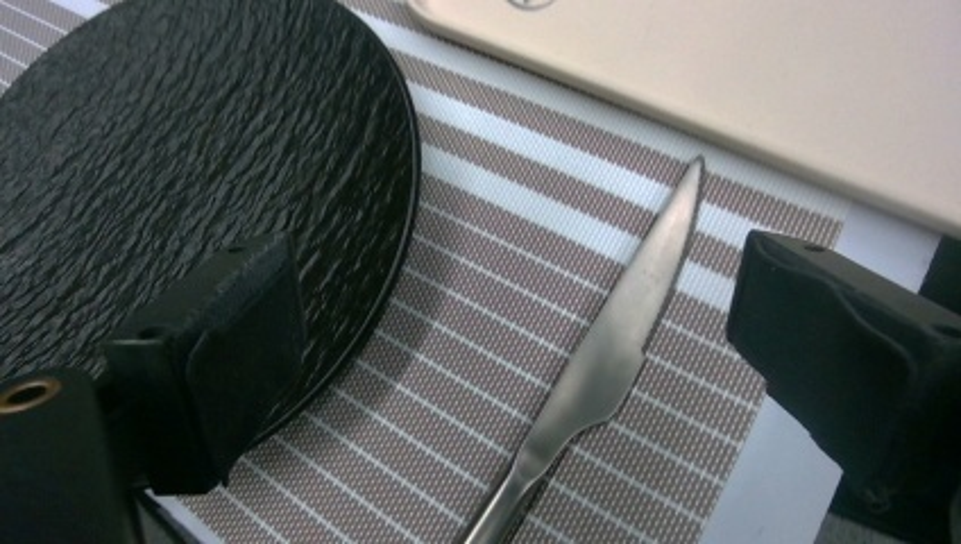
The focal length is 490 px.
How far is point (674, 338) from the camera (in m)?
0.16
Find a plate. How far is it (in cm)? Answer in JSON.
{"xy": [205, 146], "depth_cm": 20.6}
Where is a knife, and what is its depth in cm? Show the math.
Position in the image: (635, 316)
Opposite edges: (576, 346), (633, 379)
Size in pixels = √((633 - 576)² + (379 - 346)²) = 66 px
Actual size ≈ 2.1 cm
Depth = focal length · actual size / size in pixels = 490 · 2.1 / 66 = 15.6 cm
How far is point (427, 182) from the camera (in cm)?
19.6
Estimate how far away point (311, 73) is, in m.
0.20
